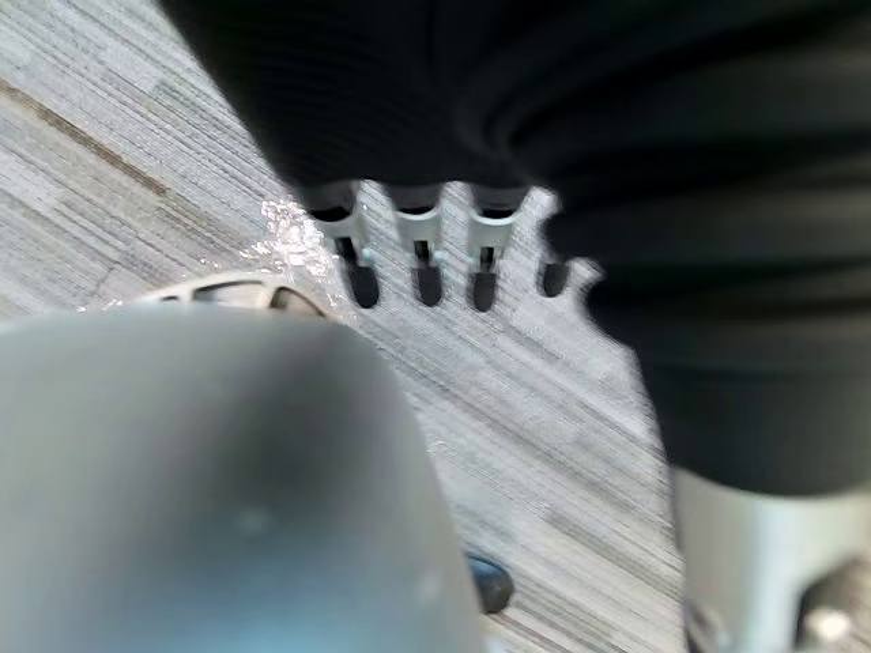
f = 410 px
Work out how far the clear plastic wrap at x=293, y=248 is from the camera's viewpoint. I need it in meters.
0.478
